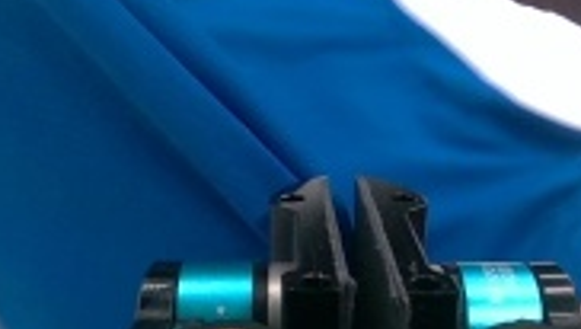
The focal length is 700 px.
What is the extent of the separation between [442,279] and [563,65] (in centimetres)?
32.2

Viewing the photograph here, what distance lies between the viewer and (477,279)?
0.296 feet

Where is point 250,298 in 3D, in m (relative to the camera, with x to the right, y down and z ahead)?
(-0.005, 0.017, 0.088)

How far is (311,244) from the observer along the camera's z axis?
9.6cm

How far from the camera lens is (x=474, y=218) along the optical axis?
0.262 metres

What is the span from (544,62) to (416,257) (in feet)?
1.012

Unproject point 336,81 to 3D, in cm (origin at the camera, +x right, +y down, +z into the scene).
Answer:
(1.9, -3.4, 29.8)

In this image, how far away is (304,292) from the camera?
8.5 cm

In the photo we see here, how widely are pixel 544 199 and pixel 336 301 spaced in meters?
0.219

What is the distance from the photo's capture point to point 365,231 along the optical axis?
0.343ft

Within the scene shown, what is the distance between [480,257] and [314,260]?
6.81 inches

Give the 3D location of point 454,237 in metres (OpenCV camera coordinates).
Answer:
(0.060, 0.027, 0.252)

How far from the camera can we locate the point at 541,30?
1.294 ft

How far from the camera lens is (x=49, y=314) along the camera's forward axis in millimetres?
174

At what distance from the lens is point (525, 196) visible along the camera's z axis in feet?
0.920

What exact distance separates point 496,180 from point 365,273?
0.645ft

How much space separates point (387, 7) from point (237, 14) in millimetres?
79

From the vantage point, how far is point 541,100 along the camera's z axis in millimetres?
342
